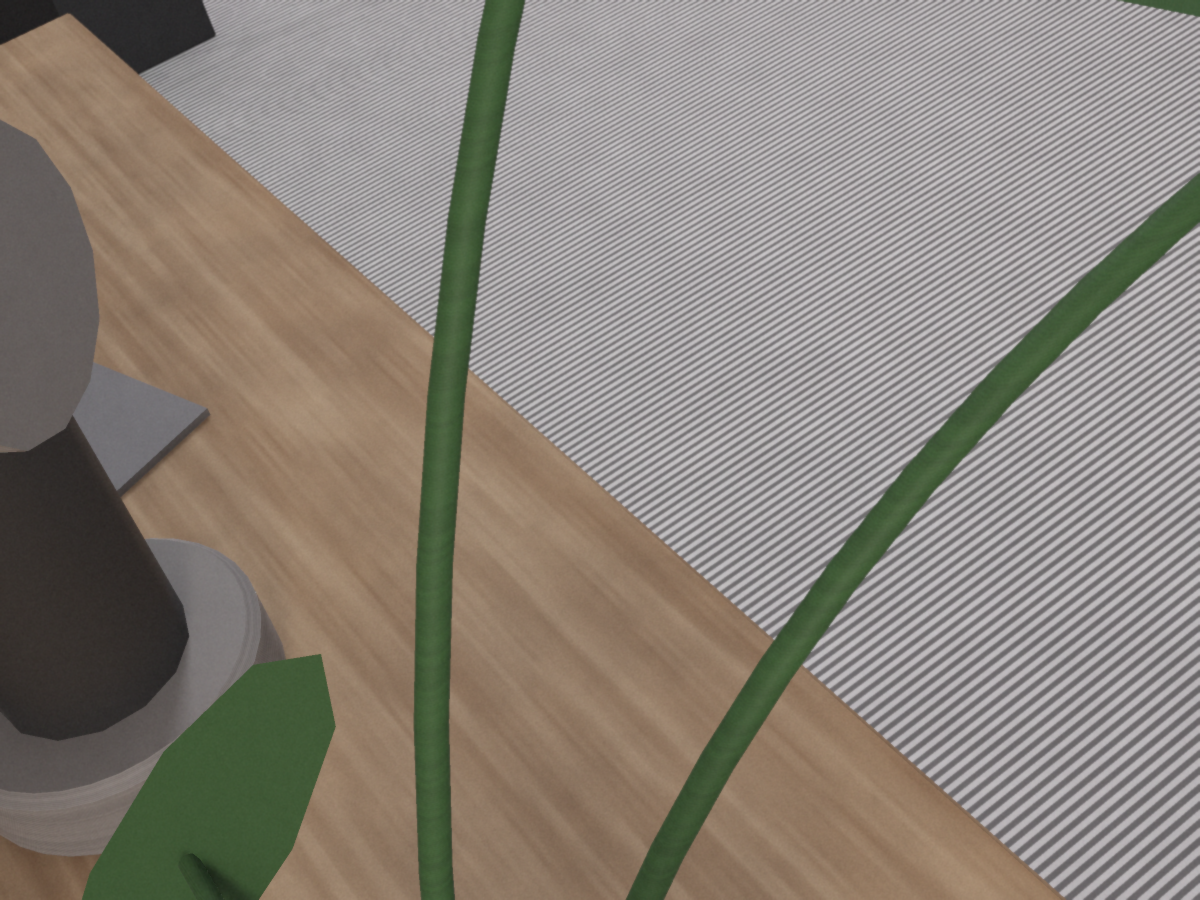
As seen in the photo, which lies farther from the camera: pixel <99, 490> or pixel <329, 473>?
pixel <329, 473>
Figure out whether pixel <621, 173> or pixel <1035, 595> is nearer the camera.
pixel <1035, 595>
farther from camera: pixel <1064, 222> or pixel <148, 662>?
pixel <1064, 222>
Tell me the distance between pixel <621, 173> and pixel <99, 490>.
1.7 m
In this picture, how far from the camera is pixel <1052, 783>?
1.4 m
